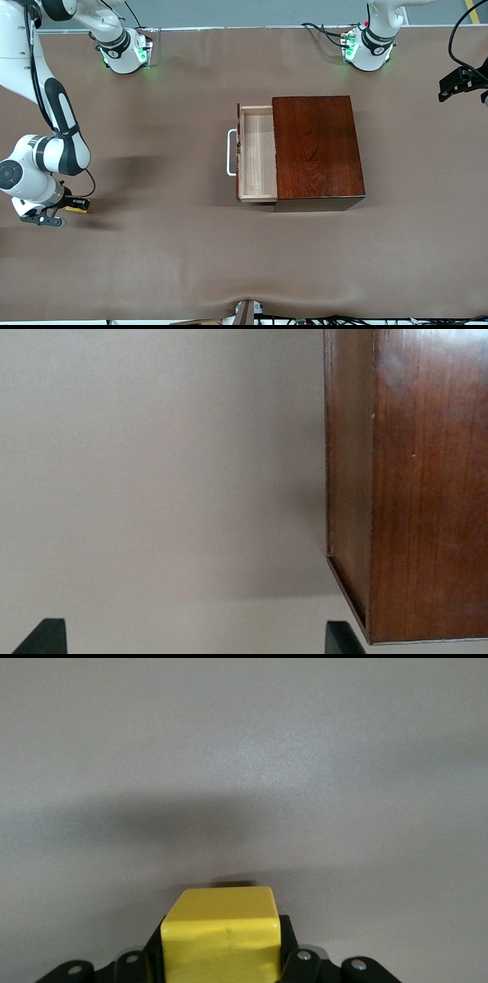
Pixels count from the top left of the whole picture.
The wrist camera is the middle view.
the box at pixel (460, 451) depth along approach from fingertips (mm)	237
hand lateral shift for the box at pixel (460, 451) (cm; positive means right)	22
